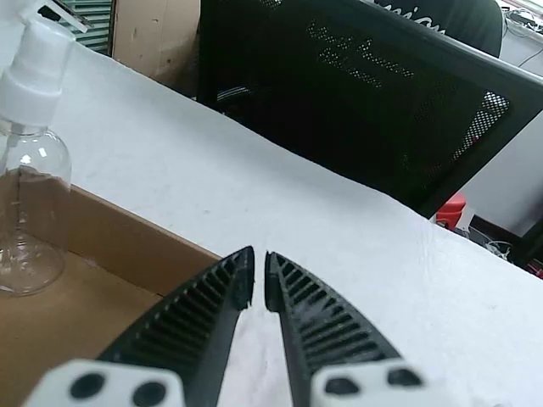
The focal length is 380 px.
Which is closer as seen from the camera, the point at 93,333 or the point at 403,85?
the point at 93,333

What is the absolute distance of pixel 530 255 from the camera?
122.6cm

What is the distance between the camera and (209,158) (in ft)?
1.238

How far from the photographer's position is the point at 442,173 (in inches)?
19.26

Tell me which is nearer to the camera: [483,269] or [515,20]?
[483,269]

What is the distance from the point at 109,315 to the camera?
220 millimetres

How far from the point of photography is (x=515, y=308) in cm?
34.8

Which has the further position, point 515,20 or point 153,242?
point 515,20

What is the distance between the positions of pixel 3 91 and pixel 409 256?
0.323 meters

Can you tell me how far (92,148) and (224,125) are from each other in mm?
151

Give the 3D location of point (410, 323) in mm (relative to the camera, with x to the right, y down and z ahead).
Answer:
(99, 91, 291)

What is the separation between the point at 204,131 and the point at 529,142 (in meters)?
1.242

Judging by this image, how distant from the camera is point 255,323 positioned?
251mm

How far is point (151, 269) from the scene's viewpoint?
0.741 feet

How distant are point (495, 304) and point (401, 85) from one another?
245mm

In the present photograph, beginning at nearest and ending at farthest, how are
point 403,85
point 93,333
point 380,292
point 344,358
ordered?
point 344,358 → point 93,333 → point 380,292 → point 403,85

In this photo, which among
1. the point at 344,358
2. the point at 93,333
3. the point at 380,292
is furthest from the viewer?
the point at 380,292

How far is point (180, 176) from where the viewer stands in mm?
340

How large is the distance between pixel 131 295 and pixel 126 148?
161mm

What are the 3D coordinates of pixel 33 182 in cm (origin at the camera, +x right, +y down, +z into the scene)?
(-11.6, -1.0, 18.1)

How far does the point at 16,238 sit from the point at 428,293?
0.969 ft

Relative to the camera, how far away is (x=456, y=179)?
478mm

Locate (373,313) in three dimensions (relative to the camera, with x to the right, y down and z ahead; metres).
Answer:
(0.070, 0.082, 0.287)
